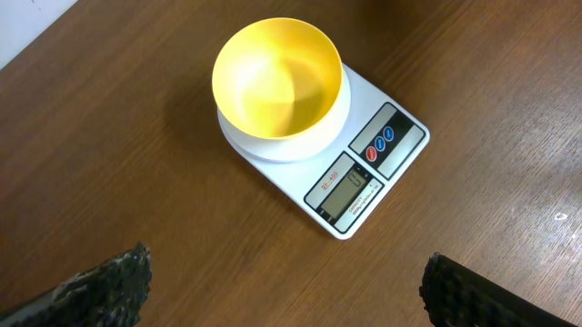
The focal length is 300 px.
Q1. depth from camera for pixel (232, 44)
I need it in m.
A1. That's 0.281 m.

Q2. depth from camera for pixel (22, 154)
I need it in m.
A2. That's 0.364 m.

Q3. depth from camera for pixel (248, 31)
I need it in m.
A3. That's 0.282 m.

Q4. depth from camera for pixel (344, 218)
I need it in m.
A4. That's 0.301 m.

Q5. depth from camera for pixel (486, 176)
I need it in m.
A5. That's 0.316 m.

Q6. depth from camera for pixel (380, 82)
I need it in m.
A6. That's 0.349 m.

